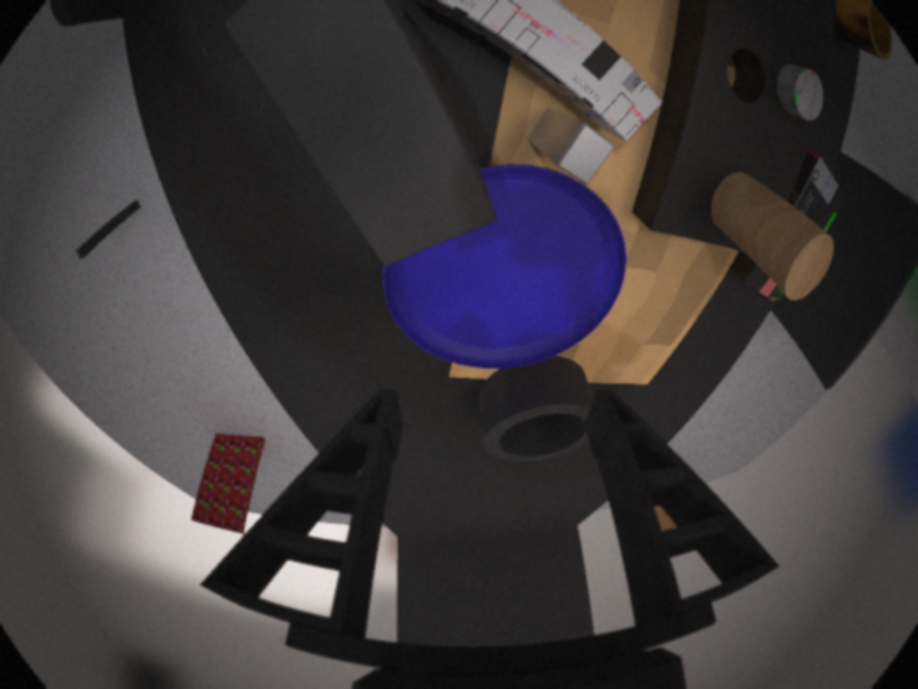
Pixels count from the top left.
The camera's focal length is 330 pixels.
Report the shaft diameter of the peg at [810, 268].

3.9 cm.

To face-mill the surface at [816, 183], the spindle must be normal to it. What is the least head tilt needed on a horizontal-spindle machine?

88 degrees.

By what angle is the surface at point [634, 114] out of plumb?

90 degrees.

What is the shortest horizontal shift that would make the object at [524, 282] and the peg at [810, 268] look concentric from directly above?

15.3 cm.

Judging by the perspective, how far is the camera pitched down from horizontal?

44 degrees.

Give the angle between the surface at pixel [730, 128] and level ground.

0 degrees.

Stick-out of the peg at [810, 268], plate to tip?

6.6 cm.

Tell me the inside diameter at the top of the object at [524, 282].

14.9 cm.

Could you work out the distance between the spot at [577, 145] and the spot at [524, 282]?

11.0 cm.

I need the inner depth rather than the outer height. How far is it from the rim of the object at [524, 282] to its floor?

1.1 cm.

